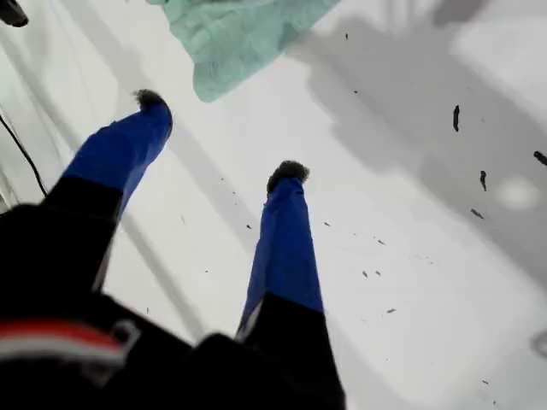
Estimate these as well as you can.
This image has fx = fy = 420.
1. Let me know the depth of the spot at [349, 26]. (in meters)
About 0.206 m
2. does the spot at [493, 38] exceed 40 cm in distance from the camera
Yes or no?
No
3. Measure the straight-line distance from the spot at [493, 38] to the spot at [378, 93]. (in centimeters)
About 5.5 cm
